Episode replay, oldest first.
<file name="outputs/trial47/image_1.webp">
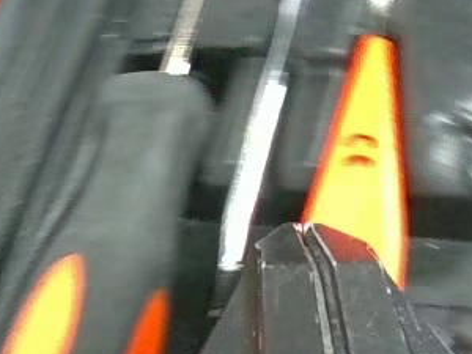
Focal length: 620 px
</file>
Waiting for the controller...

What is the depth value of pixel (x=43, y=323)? 3.7 inches
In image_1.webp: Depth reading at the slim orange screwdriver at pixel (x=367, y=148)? 4.5 inches
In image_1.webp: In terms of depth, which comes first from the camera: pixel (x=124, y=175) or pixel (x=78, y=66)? pixel (x=124, y=175)
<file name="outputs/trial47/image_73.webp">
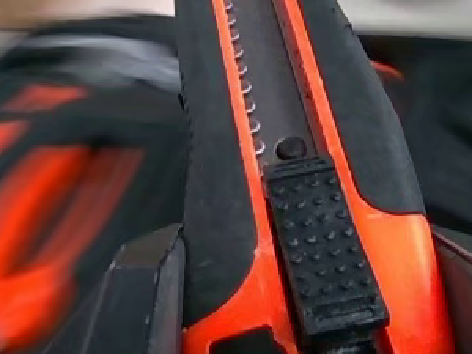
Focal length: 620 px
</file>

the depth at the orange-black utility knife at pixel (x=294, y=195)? 3.8 inches
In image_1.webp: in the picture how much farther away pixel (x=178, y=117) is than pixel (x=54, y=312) 0.9 inches
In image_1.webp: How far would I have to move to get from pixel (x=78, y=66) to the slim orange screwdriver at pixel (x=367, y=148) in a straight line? 2.4 inches
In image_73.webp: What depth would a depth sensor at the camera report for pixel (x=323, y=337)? 3.1 inches
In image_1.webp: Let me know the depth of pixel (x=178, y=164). 4.4 inches
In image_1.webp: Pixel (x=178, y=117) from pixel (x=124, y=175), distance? 0.6 inches
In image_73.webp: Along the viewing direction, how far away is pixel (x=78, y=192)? 8.8 inches
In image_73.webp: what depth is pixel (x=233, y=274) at 3.4 inches
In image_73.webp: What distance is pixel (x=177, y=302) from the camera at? 3.2 inches
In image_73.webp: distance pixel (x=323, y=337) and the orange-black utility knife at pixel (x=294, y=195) 1.0 inches
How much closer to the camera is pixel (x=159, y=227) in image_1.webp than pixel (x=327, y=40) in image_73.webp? 0.8 inches
